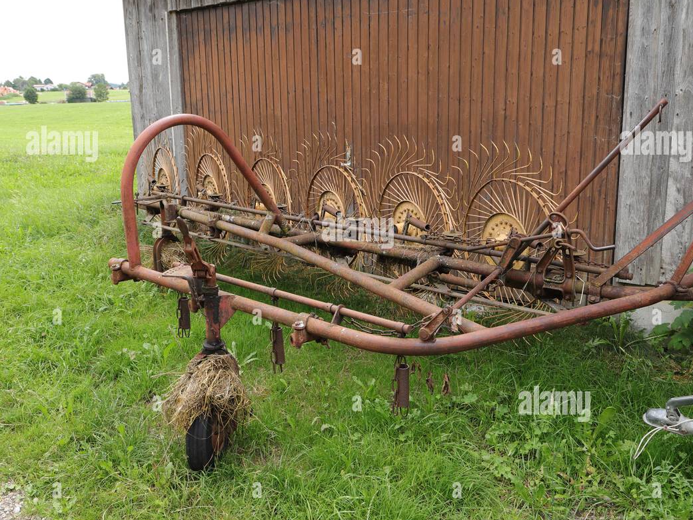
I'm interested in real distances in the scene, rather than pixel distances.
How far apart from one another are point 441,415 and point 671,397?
1.45 metres

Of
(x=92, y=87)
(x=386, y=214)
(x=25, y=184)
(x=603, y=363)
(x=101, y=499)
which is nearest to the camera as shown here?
(x=101, y=499)

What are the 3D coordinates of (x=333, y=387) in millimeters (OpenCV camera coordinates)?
(-89, 876, 4398)

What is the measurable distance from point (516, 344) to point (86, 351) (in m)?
3.40

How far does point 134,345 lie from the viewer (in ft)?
17.1

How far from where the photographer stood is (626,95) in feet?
15.0

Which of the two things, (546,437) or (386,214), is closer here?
(546,437)

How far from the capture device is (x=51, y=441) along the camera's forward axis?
13.2 feet

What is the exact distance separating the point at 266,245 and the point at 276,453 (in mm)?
1711

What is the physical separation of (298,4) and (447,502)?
5.44 meters

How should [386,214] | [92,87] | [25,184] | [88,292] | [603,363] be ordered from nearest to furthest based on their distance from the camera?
[603,363]
[386,214]
[88,292]
[25,184]
[92,87]

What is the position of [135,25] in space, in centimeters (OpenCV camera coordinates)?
(-289, -322, 881)

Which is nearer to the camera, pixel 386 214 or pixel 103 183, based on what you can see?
pixel 386 214

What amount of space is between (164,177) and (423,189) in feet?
10.2

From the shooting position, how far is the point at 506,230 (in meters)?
4.22

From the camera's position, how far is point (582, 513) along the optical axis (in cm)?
313

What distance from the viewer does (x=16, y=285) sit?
666 centimetres

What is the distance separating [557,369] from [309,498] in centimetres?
194

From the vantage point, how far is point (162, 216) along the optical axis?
575cm

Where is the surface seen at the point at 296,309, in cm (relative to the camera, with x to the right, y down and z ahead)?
(-44, 43, 563)

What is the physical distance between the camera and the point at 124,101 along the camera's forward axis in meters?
50.3

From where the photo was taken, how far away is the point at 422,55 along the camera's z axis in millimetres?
5815

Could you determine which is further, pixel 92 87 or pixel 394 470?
pixel 92 87
